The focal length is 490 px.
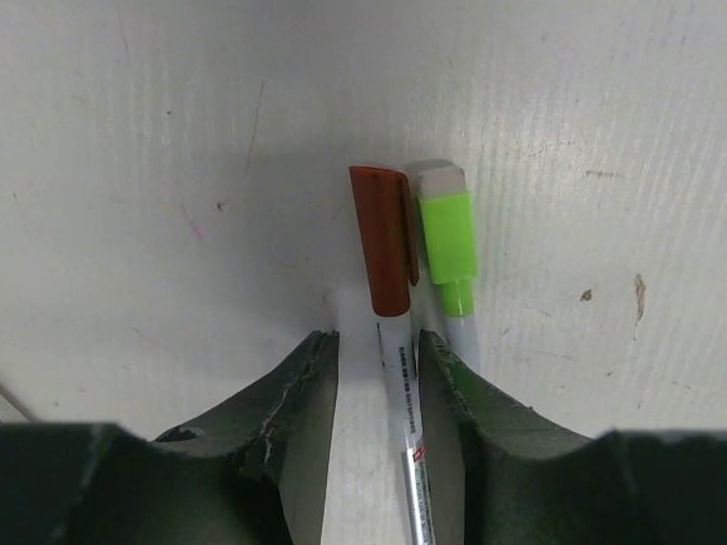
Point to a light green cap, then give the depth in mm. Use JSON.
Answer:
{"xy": [449, 237], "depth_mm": 128}

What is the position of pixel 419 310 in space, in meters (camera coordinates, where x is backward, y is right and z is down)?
(-0.147, 0.017, 0.011)

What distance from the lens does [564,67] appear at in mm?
125

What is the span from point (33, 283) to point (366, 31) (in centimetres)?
11.9

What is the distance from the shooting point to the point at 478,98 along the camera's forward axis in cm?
12.7

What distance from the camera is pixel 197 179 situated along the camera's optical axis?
136 millimetres

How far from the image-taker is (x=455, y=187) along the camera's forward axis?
0.409 feet

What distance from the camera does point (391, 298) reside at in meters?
0.138

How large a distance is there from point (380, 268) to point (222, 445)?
3.05 inches

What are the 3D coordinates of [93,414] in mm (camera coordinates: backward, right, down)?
(-162, -89, 47)

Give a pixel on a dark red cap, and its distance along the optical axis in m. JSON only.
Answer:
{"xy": [382, 239], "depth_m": 0.131}

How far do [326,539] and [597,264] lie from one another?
135 mm

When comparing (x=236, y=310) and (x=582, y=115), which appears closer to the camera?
(x=582, y=115)

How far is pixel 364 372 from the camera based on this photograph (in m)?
0.155

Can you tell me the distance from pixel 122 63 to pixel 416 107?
7.6 centimetres

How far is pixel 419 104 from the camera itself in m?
0.128

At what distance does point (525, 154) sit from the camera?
13.2cm

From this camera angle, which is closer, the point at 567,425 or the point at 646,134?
the point at 646,134
